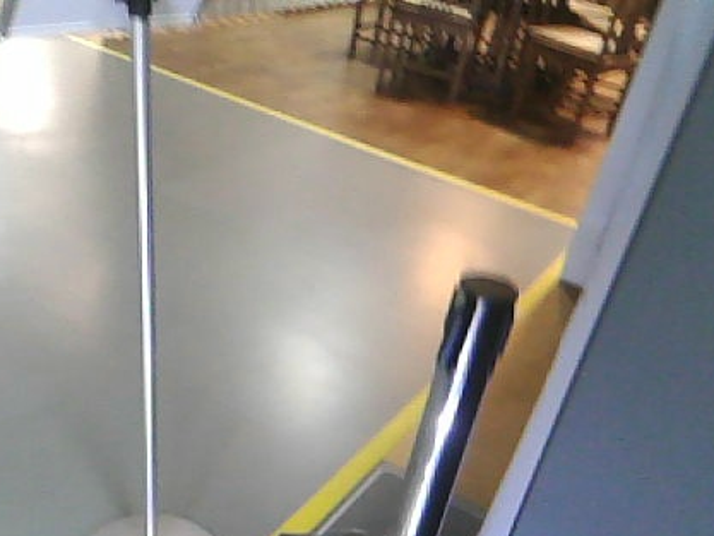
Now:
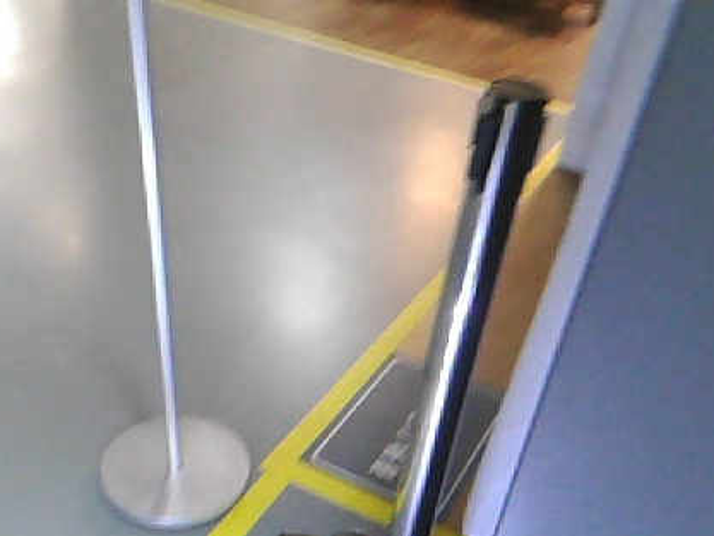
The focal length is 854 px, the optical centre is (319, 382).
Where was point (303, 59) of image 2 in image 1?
[322, 153]
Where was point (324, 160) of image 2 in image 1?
[331, 256]
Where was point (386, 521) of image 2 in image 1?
out of view
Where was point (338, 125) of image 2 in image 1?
[348, 223]
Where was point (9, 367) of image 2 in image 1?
[0, 450]
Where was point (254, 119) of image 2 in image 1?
[268, 210]
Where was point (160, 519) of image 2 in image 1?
out of view
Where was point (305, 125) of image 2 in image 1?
[317, 220]
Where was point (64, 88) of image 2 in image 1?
[88, 167]
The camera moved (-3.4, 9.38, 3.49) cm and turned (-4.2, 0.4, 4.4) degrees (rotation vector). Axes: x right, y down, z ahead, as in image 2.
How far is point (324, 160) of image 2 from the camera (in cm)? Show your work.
Match in image 1: (331, 256)
Lens distortion: small
Corrected for the turn = (331, 256) rotated by (4.2, -0.4, -4.4) degrees = (313, 191)
Parallax in y = 191 − 160 = 31 px
Pixels from centre = 191 − 382 = -191 px
Depth = (focal length × move down − pixels from centre × move ahead) / parallax = (854 × 9.38 − (-191) × 3.49) / 31 = (8010.52 − (-666.59)) / 31 = 8677.11 / 31 = 279.9 cm
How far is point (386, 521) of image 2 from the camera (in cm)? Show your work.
Match in image 1: out of view, so can't triangulate
Estimated depth ≈ 150.7 cm
